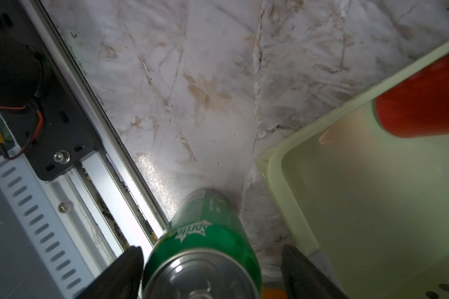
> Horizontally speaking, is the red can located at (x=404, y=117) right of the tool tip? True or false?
true
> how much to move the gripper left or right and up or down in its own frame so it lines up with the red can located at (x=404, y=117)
17.9 cm to the right / 4.4 cm up
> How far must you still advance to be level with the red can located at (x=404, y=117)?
10.1 cm
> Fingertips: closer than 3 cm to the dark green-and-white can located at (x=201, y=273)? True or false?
true
